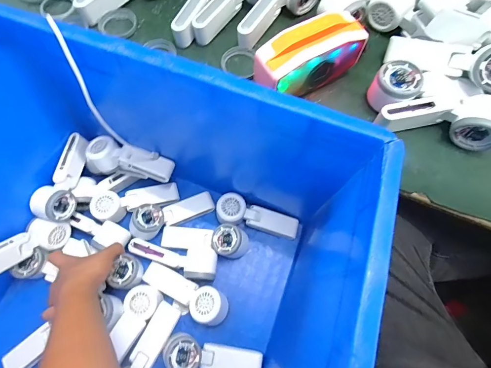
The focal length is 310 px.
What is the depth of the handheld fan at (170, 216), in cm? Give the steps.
Edges: (129, 230), (209, 193)
True span ≈ 17.6 cm
Span in the image = √((209 - 129)² + (230 - 193)²) = 88 px
Distance from the camera = focal length × true span / span in the image = 310 × 17.6 / 88 = 62.0 cm
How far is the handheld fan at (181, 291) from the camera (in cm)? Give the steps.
Edges: (150, 264), (224, 319)
True span ≈ 16.5 cm
Span in the image = √((224 - 150)² + (319 - 264)²) = 92 px
Distance from the camera = focal length × true span / span in the image = 310 × 16.5 / 92 = 55.6 cm
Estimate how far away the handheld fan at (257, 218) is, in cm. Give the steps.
Edges: (215, 205), (298, 224)
True span ≈ 17.0 cm
Span in the image = √((298 - 215)² + (224 - 205)²) = 85 px
Distance from the camera = focal length × true span / span in the image = 310 × 17.0 / 85 = 62.0 cm
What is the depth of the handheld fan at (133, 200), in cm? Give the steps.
Edges: (89, 209), (179, 198)
True span ≈ 18.2 cm
Span in the image = √((179 - 89)² + (209 - 198)²) = 91 px
Distance from the camera = focal length × true span / span in the image = 310 × 18.2 / 91 = 62.0 cm
